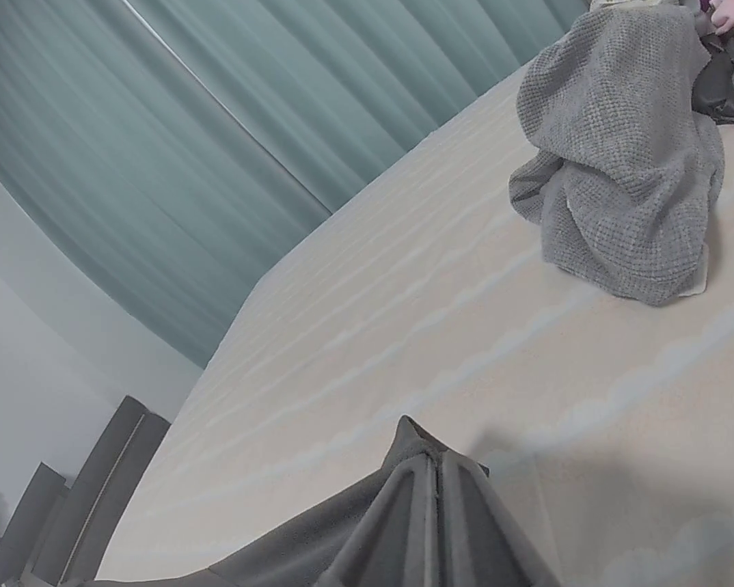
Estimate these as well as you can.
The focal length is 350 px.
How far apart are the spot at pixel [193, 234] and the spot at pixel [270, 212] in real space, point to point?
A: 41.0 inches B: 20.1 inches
B
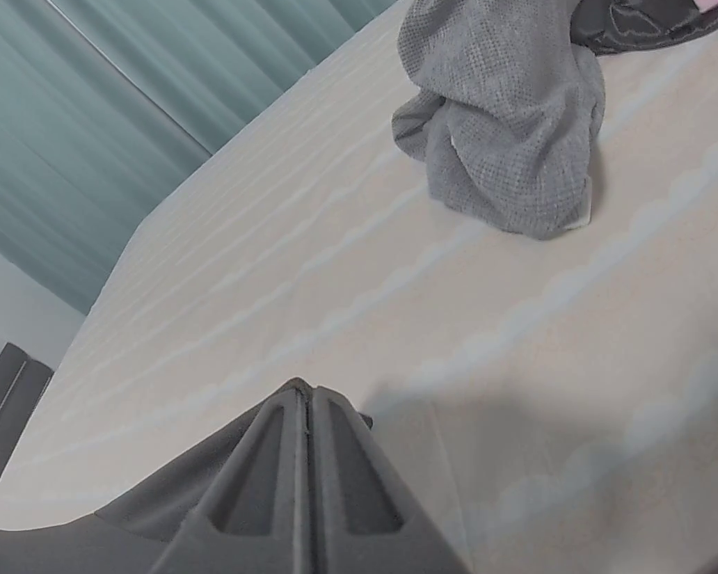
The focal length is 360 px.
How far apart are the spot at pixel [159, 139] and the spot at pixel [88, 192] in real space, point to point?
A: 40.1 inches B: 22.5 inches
B
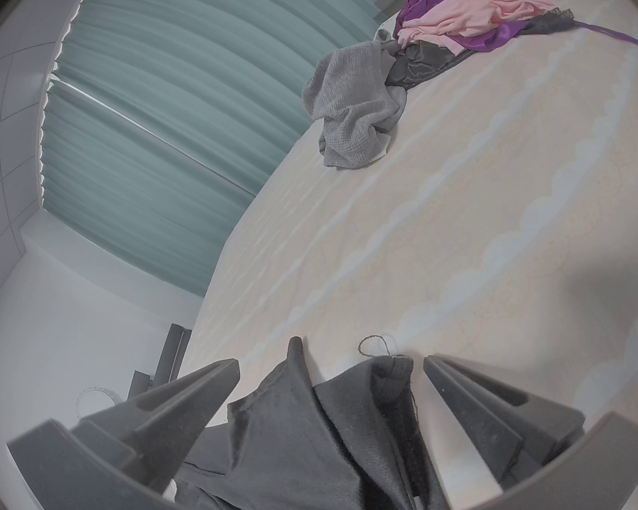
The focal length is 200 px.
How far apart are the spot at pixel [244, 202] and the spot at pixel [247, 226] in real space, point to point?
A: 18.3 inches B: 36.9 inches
B
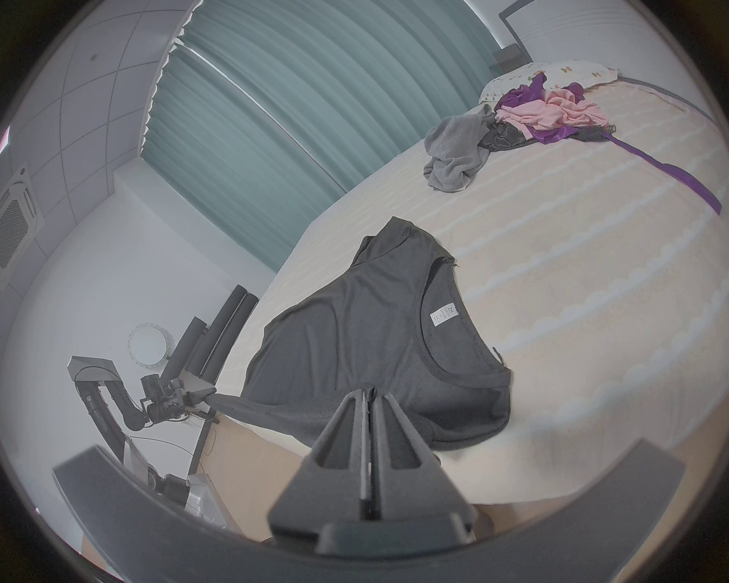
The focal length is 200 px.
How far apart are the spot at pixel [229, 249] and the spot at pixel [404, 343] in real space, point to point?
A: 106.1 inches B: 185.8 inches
A
